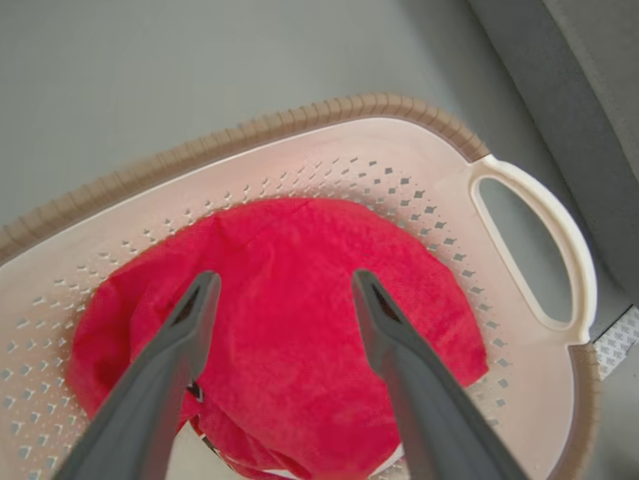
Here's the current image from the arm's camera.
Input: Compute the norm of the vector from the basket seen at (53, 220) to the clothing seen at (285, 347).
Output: 135 mm
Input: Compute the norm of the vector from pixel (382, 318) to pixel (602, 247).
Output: 403 mm
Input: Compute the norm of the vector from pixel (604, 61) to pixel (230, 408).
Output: 392 mm
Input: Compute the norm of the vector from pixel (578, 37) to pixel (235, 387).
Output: 390 mm
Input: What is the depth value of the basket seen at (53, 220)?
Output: 125 mm
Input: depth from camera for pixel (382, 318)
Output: 86 mm
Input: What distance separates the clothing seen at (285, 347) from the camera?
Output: 190 mm
